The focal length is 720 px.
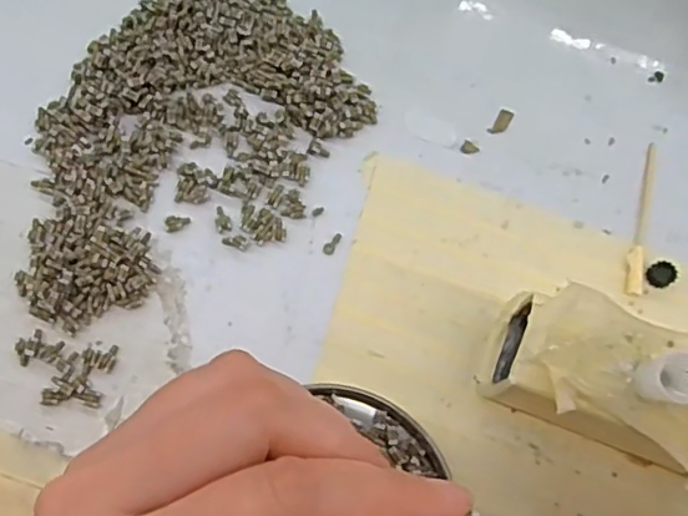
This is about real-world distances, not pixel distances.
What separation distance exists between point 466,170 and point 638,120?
6.9cm

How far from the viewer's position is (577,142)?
0.896 feet

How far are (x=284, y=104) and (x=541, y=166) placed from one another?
0.097 meters

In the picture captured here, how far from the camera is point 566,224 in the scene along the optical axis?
0.263m

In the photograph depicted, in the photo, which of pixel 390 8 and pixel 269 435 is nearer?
pixel 269 435

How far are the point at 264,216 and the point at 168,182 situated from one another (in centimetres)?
3.7

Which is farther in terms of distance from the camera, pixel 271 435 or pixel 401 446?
pixel 401 446

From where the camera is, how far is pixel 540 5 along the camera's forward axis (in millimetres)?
289

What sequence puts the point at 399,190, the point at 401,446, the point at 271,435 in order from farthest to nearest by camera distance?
the point at 399,190, the point at 401,446, the point at 271,435

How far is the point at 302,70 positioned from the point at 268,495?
0.174m

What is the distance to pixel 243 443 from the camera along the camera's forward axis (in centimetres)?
14.6

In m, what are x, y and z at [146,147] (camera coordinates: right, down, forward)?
(-0.071, -0.040, 0.254)

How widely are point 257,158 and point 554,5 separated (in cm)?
13.4

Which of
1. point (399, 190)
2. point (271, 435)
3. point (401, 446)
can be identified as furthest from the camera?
point (399, 190)

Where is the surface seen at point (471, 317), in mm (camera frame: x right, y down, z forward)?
(43, 20, 249)

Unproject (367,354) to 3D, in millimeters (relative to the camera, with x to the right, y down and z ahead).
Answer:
(7, 33, 243)

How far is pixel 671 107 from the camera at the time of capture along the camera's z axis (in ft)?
0.918

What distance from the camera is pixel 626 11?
0.952ft

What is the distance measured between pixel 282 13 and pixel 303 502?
0.654ft

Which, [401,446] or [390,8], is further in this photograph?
[390,8]

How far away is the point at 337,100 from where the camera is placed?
0.265 m

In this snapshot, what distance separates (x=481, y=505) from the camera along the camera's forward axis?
232 mm

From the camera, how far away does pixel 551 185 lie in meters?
0.267
